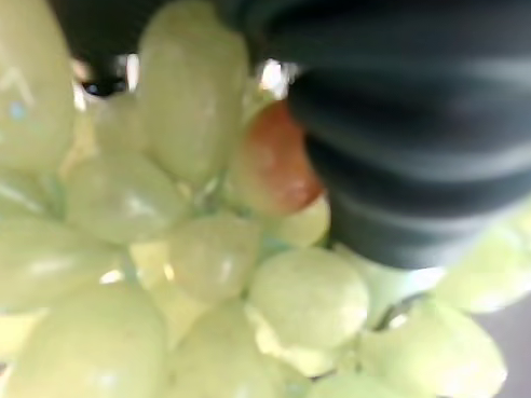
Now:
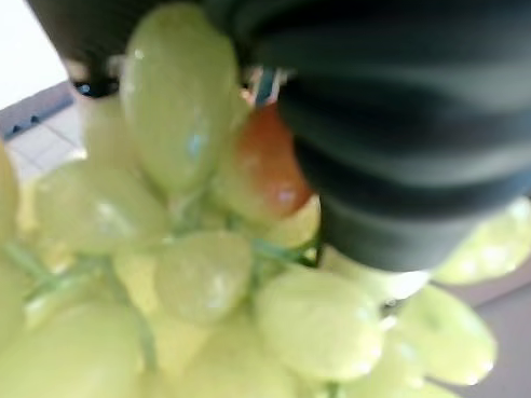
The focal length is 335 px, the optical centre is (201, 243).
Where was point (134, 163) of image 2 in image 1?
moved
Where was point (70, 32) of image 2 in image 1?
on the gripper
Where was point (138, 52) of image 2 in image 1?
moved
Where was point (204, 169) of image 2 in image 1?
moved
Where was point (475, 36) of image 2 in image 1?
on the gripper
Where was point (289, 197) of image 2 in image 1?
moved
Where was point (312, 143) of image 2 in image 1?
on the gripper
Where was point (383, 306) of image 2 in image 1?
on the gripper
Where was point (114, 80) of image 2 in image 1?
on the gripper
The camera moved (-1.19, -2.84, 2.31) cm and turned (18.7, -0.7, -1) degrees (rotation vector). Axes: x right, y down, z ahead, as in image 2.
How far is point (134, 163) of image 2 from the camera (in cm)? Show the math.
Match in image 1: it moved, so can't triangulate
Depth ≈ 6.8 cm
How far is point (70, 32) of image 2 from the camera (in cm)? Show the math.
Match in image 1: it moves with the camera, so can't triangulate
Depth ≈ 6.1 cm
